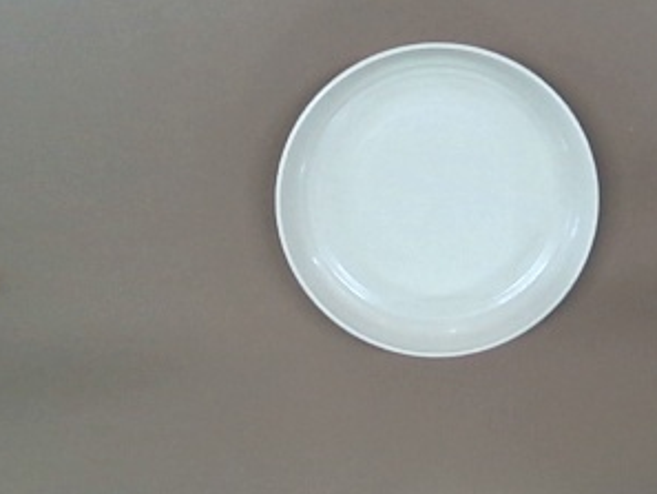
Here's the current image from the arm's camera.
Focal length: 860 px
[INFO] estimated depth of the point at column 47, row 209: 580 mm.
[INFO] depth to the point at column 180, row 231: 572 mm.
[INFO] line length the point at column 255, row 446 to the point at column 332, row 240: 160 mm.
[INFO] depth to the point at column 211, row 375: 598 mm.
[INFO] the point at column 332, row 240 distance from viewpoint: 555 mm.
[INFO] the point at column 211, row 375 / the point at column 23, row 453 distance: 148 mm.
